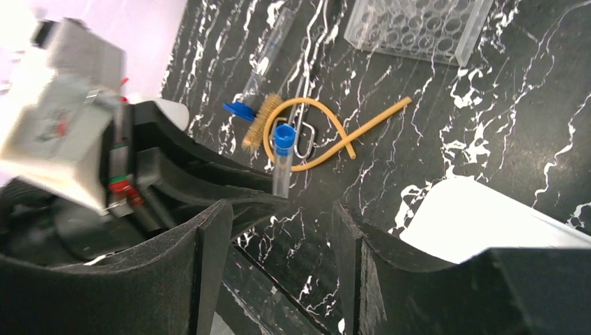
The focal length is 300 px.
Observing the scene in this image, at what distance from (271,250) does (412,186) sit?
225 millimetres

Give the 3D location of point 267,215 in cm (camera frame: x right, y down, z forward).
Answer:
(-2.2, 3.5, 23.5)

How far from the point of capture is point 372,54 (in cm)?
36.8

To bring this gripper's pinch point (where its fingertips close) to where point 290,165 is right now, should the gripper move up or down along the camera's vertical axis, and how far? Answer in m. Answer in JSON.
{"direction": "up", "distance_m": 0.021}

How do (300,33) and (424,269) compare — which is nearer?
(424,269)

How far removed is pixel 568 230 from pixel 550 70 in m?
0.14

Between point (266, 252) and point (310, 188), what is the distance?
124mm

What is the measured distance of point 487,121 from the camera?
292 millimetres

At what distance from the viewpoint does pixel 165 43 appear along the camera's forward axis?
652mm

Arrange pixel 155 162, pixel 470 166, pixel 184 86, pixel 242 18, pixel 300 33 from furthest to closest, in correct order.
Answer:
pixel 184 86 > pixel 242 18 > pixel 300 33 > pixel 470 166 > pixel 155 162

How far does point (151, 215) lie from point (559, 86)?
339 millimetres

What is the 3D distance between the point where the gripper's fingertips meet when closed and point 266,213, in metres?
0.09

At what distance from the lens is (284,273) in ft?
1.41

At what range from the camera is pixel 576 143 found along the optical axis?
25.3 cm

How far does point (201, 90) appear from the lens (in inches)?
22.36

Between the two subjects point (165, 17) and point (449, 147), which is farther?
point (165, 17)

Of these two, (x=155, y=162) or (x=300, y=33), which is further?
(x=300, y=33)

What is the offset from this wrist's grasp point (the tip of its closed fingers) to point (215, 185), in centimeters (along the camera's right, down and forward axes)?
(-4.3, -0.8, 4.0)

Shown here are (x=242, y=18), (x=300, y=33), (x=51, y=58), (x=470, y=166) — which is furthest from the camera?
(x=242, y=18)

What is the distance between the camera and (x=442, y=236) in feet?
0.98

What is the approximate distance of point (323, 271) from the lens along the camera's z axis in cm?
39.3

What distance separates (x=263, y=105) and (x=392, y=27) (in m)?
0.20

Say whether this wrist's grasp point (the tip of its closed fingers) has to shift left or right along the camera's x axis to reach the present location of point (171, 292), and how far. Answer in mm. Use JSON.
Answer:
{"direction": "left", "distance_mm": 23}

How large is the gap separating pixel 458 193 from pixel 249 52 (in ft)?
1.24

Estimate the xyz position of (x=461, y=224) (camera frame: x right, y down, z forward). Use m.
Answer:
(0.160, 0.052, 0.291)

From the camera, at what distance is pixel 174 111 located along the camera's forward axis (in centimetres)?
56.8

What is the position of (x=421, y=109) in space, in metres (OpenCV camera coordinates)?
(0.138, -0.066, 0.330)
